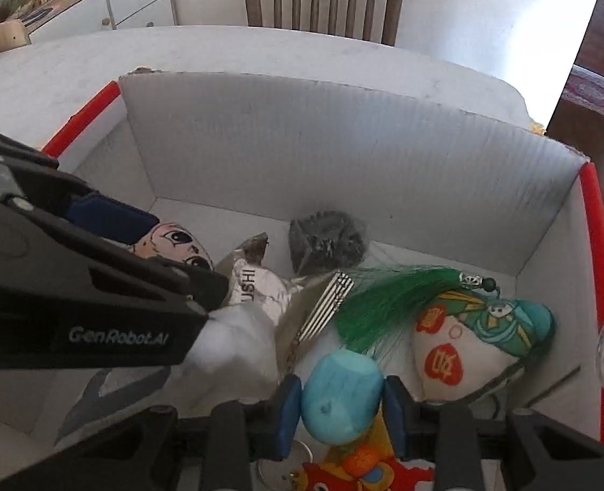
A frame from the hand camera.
Prompt: camera distance: the spot at (603,19) less than the light blue rounded toy at (343,398)? True or false?
Response: False

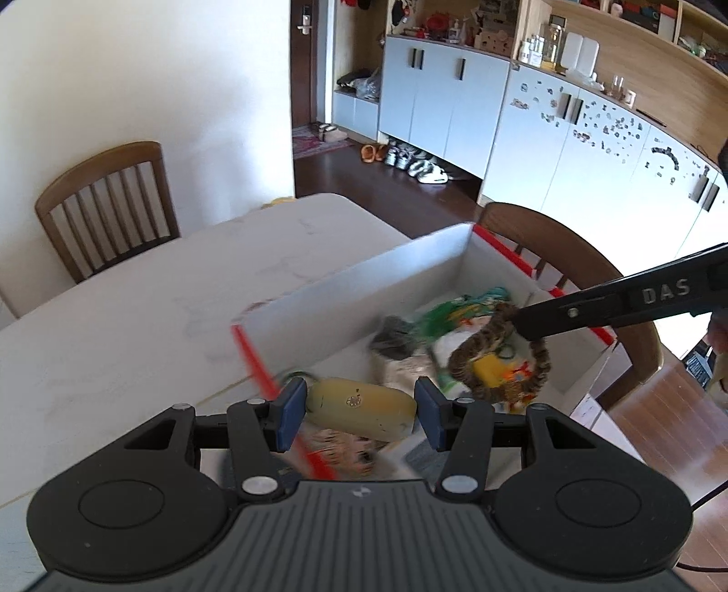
Prompt: camera distance: the yellow oval case at (362,410) less than the yellow block at (487,367)? True or false?
Response: True

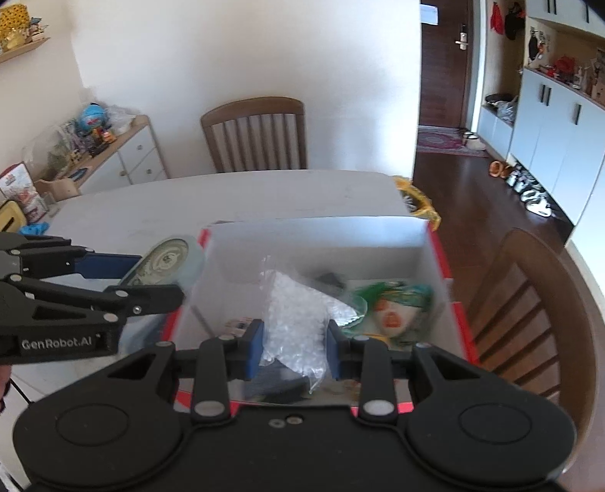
Prompt: camera distance: the box at (320,235) less than the yellow basket at (421,202)? True or false?
Response: True

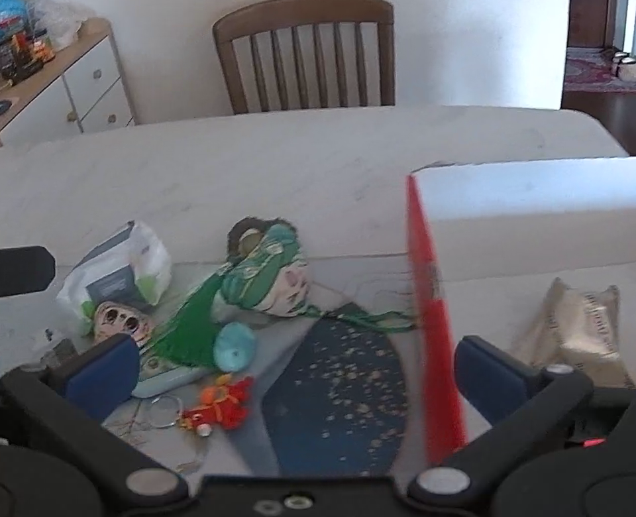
Prompt: camera distance: the small mask at (122,320) less than the spot at (253,242)? True or false?
Response: True

